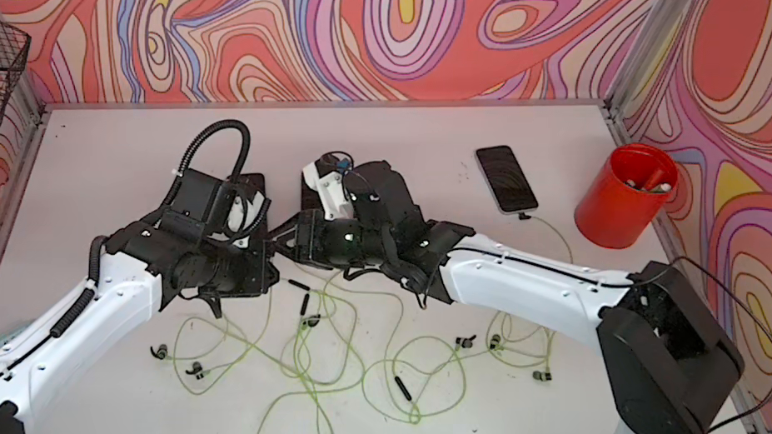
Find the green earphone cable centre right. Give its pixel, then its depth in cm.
(392, 358), 89.9 cm
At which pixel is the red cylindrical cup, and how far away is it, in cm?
(635, 182), 101.3 cm
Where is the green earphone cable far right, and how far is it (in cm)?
(540, 371), 88.6 cm
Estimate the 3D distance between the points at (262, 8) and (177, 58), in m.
0.20
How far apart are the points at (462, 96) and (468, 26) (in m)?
0.17
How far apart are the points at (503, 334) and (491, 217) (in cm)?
21.8
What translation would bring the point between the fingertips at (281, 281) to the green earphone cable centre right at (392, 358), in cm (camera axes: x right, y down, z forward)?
16.2, 12.7, 7.3
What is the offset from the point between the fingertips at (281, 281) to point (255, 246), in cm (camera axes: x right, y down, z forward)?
-2.9, -5.9, -8.3
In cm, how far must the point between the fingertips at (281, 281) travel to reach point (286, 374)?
15.5
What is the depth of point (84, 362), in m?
0.50
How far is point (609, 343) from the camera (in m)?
0.47
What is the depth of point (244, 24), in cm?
112.6
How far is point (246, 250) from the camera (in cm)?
74.9
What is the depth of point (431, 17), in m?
1.12
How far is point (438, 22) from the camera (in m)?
1.13
